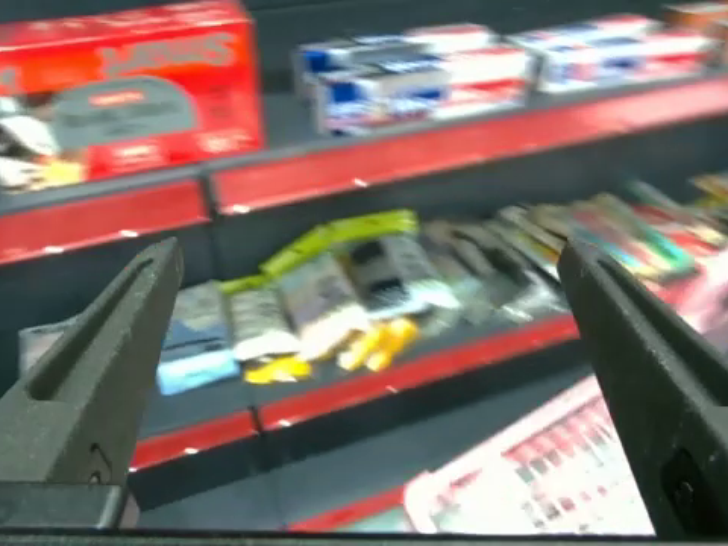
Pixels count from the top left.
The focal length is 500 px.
[request] Judging by depth only, is point (38, 299) nearer to the viewer than point (649, 64)? True or false?
[reply] false
[request] Judging by depth only, is point (505, 445) nearer to the viewer than point (408, 223)? True or false?
[reply] true
[request] Judging by depth only, is point (87, 223) nearer to the viewer than point (222, 273)? True or false?
[reply] true
[request] What's the camera's distance to point (91, 85), in centimetres? No need to be exact. Digits only.
[reply] 39
[request] Checking: how far is point (505, 445) from point (649, 64), in centimetres? No need to be exact. Digits only.
[reply] 47
